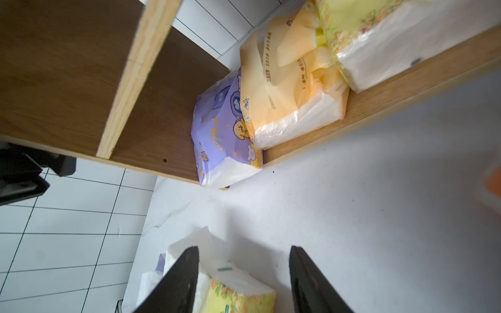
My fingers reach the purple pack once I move 0.019 m left, 0.003 m up and 0.101 m forward.
